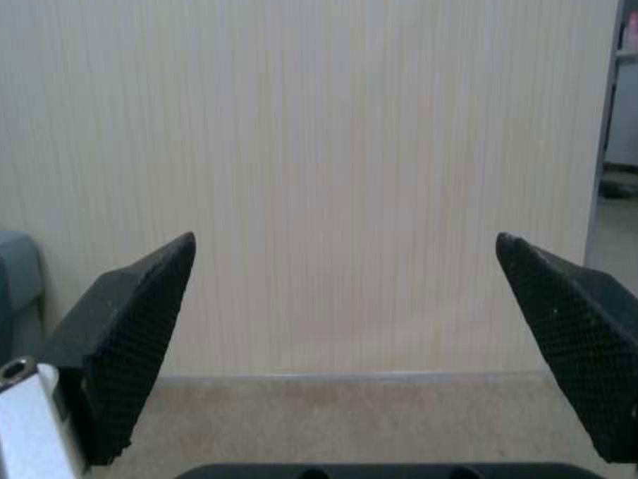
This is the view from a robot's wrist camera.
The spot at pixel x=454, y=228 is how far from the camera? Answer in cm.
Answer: about 71.0 cm
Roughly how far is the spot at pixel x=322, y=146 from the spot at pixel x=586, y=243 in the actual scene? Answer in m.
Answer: about 0.575 m
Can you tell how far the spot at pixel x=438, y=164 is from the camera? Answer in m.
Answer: about 0.678 m
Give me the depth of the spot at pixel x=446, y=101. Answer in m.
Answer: about 0.648 m
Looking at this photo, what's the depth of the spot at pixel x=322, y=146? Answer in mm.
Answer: about 675 mm
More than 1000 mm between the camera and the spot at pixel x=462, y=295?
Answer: no
